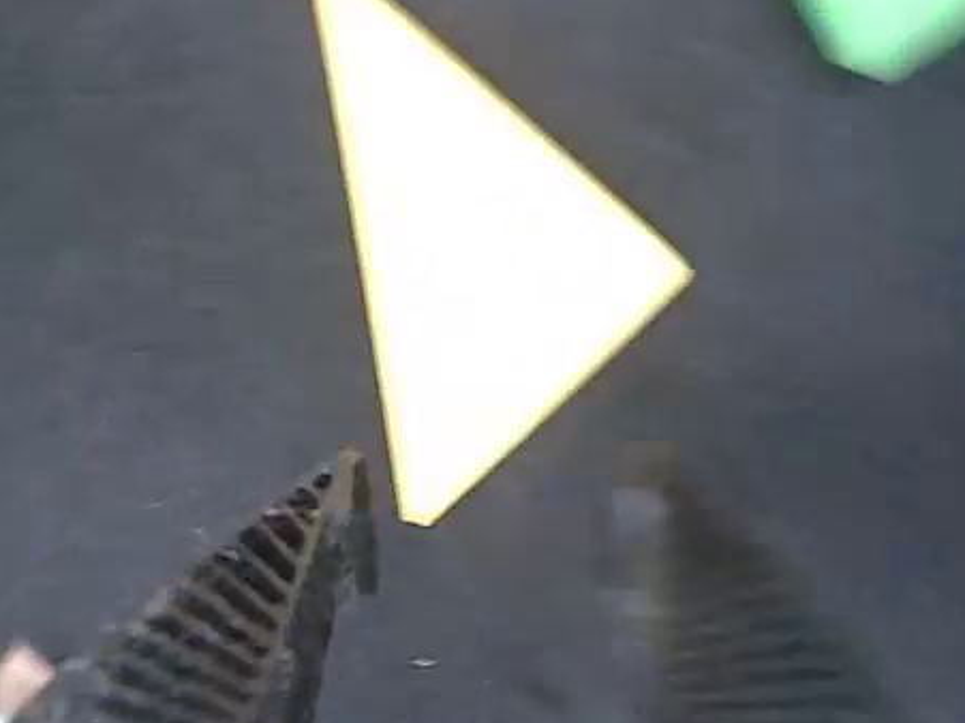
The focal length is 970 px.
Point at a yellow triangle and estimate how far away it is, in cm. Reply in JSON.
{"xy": [476, 264], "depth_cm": 17.2}
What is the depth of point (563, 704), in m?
0.217
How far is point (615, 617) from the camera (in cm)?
20.6
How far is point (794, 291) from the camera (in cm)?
17.4
